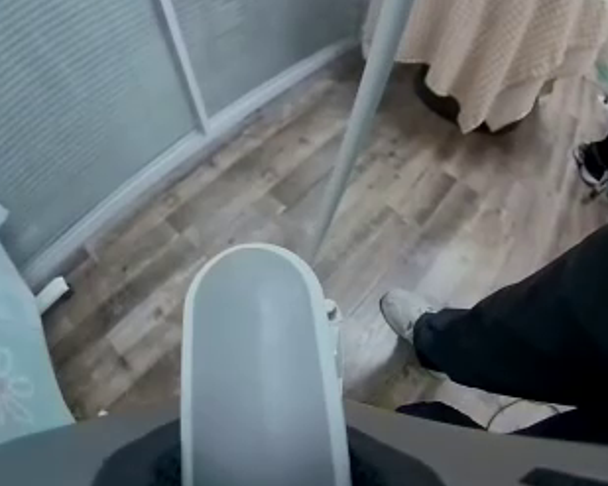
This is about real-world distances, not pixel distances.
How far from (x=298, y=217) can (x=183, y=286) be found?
44.4 centimetres

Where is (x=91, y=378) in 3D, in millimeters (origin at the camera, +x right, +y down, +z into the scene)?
(-646, 432, 730)

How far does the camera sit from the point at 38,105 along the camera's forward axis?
0.566 m

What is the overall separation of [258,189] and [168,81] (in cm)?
50.2

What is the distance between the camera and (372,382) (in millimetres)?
776

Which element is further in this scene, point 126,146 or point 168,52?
point 126,146

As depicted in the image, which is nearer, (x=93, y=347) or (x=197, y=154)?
(x=93, y=347)

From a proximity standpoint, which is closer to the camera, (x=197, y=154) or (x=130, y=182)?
(x=130, y=182)

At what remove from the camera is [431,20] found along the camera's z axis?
80.2 centimetres

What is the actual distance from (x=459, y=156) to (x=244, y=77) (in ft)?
3.088

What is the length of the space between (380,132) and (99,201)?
1.163 metres

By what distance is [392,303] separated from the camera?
32.81 inches

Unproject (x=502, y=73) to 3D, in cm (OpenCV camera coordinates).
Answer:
(62.5, -50.9, 77.9)

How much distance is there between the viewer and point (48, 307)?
0.769m

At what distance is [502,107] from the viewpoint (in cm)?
88.6

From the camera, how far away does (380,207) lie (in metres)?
1.036

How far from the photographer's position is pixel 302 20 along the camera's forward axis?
1147mm
